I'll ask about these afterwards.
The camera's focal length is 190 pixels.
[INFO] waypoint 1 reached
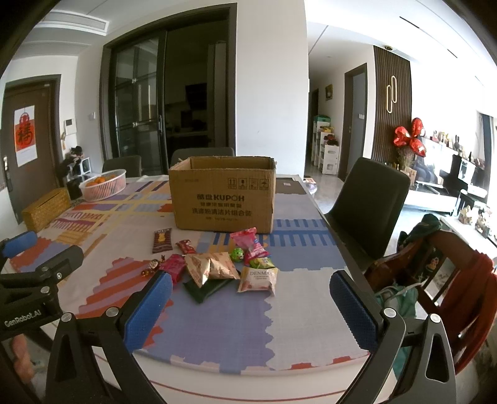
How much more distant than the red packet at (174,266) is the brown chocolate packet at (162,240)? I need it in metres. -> 0.080 meters
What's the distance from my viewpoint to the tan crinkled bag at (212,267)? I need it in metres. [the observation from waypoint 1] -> 0.287 meters
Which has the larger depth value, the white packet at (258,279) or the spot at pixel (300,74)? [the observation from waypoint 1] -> The spot at pixel (300,74)
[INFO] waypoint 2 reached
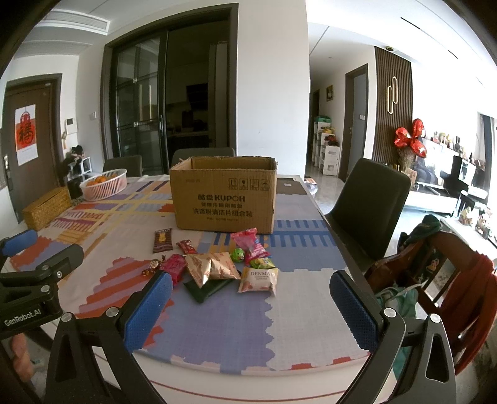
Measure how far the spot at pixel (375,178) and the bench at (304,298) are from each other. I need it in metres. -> 0.697 meters
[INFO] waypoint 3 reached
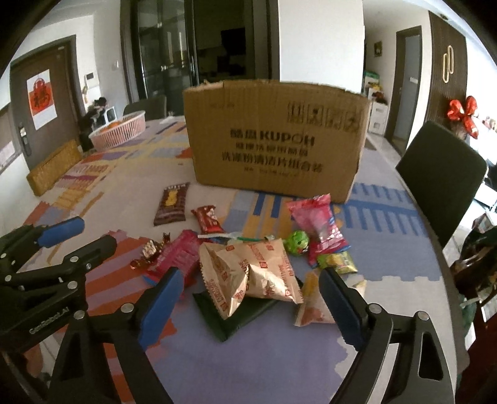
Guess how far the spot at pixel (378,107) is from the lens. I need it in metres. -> 2.423 meters
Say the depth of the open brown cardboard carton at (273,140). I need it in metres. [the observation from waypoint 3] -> 0.217 meters
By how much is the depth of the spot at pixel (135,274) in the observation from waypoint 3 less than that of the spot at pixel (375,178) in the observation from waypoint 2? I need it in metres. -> 0.524 meters
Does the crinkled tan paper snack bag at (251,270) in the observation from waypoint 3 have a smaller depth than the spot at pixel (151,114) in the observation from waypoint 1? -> Yes
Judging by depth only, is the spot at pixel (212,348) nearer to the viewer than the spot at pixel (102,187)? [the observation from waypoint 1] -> Yes
